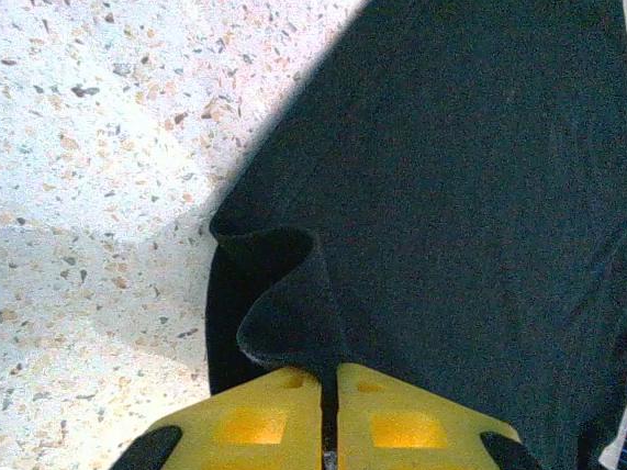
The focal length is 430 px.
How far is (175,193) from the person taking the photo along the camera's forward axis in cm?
13.0

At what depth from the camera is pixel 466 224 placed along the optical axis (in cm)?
24.5

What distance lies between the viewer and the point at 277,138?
0.152 meters

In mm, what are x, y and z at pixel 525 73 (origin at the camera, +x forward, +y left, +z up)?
(267, -136, 104)

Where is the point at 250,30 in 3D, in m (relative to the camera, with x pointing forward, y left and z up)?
(0.138, 0.020, 0.067)

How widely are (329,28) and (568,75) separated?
0.245 m

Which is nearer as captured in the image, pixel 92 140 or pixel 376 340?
pixel 92 140

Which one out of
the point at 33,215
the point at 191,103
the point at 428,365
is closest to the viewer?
the point at 33,215

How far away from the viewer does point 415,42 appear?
19.4 cm

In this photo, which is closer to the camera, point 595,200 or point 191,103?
point 191,103

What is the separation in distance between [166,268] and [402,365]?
0.466 feet

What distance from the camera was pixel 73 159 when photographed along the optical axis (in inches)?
4.36

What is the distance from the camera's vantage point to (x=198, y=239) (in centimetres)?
13.7

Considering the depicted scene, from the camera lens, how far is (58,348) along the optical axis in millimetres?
116

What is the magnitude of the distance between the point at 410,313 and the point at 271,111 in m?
0.130

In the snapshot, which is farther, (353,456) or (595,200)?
(595,200)

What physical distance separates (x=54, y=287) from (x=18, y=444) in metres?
0.042

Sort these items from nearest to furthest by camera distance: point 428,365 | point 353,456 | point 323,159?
1. point 353,456
2. point 323,159
3. point 428,365

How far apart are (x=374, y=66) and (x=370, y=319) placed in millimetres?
113

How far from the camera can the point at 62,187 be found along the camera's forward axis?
110 millimetres

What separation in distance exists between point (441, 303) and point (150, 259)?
0.168 meters

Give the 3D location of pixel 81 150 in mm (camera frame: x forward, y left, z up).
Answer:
(112, 60, 22)

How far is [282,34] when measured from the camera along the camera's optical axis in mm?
146
